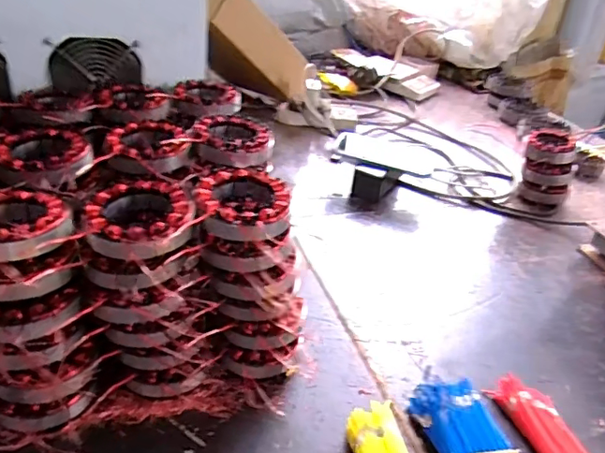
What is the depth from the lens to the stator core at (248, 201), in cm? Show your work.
Edges: (193, 196), (291, 196)
True size parallel to the image plane ≈ 8.7 cm
Apparent size = 291 - 193 = 98 px
Focal length ≈ 530 px
Depth = focal length * true size / apparent size = 530 * 8.7 / 98 = 47.1 cm
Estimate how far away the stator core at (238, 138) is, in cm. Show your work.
Edges: (194, 140), (274, 140)
True size parallel to the image plane ≈ 9.0 cm
Apparent size = 274 - 194 = 80 px
Depth = focal length * true size / apparent size = 530 * 9.0 / 80 = 59.6 cm
